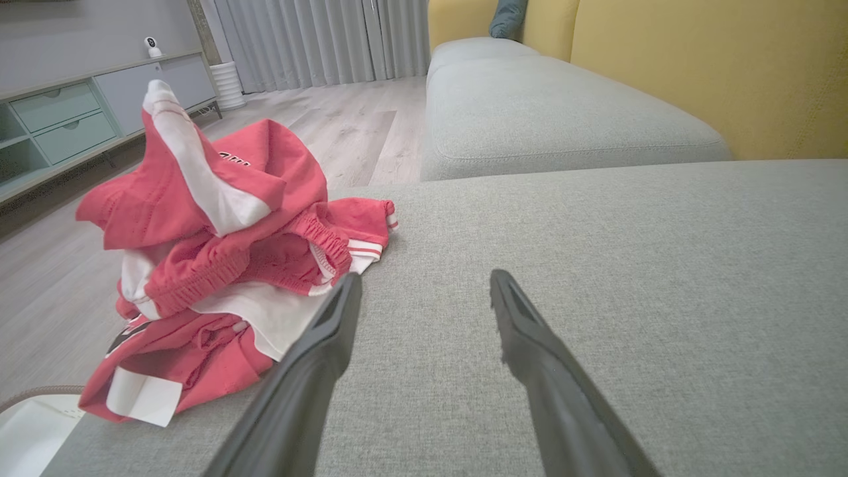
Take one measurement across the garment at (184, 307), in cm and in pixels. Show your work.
Real size ≈ 22.9 cm
Edges: (120, 419), (287, 130)
Size in the image = √((287 − 120)² + (419 − 130)²) = 334 px
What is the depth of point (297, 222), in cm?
22.2
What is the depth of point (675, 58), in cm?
73.3
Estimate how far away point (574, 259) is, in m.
0.252
